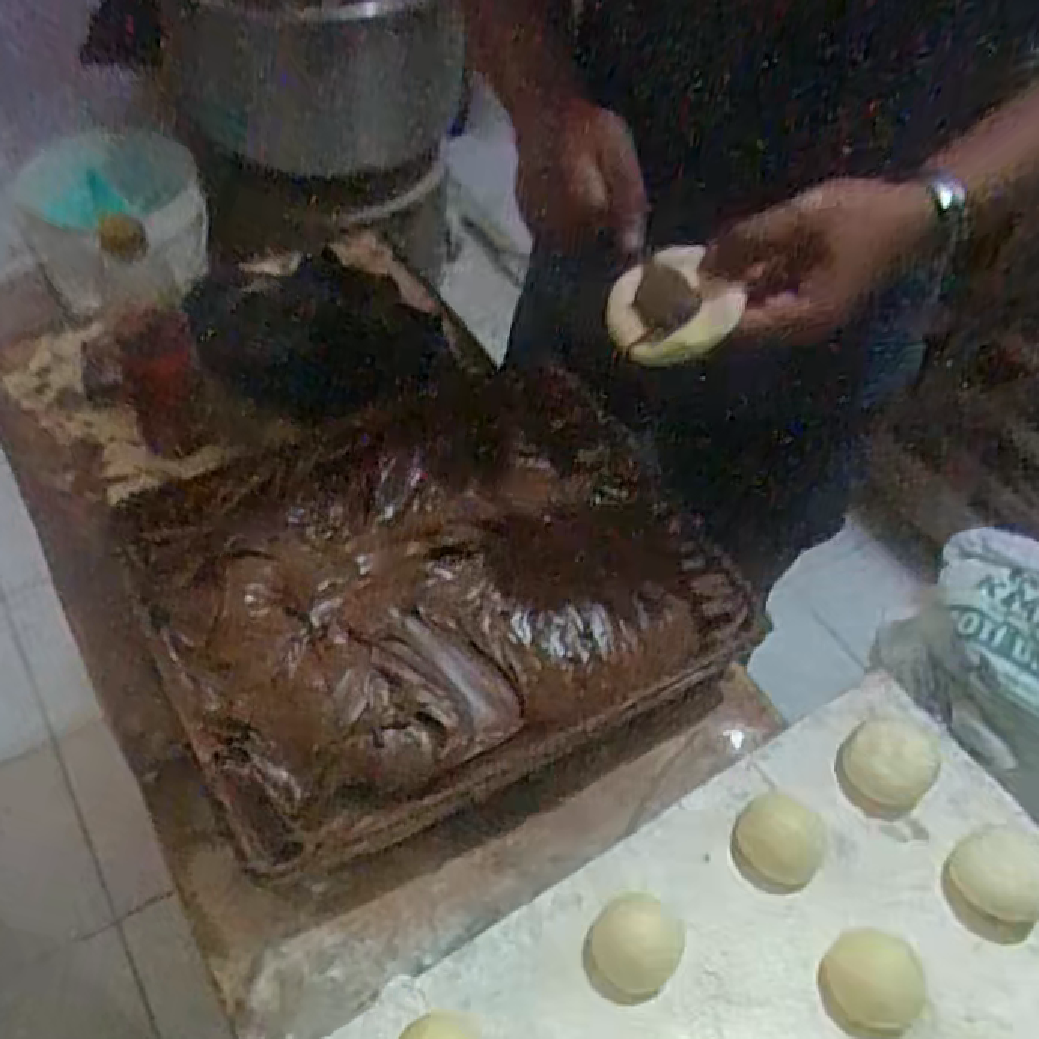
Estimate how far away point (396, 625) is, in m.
0.614
